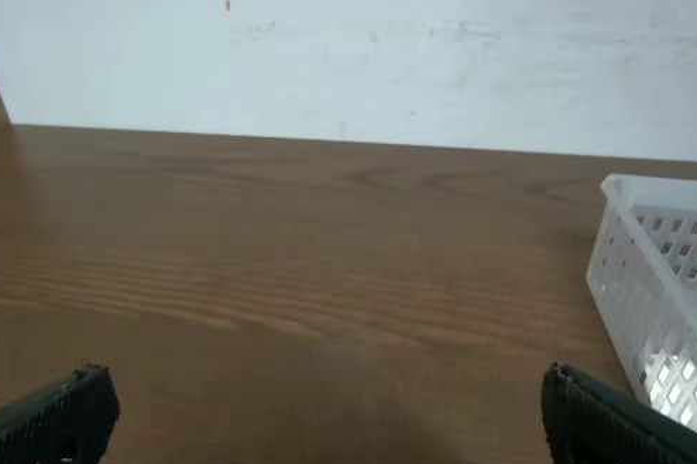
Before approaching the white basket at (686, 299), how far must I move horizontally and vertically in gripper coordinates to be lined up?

right 19.0 cm and down 6.5 cm

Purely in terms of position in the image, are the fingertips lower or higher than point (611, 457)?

higher

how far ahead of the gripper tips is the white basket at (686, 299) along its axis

12.7 cm

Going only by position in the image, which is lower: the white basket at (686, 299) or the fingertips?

the fingertips

